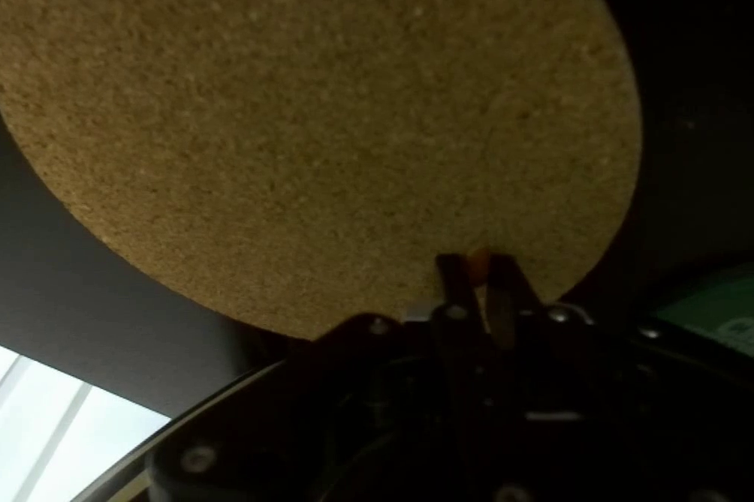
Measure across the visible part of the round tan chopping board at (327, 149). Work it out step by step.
Real size ≈ 17.5 cm
Endpoints: (22, 149), (639, 149)
Size in pixels = 639 - 22 = 617 px
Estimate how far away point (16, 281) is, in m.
0.254
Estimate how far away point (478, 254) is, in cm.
16.6
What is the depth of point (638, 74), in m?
0.123
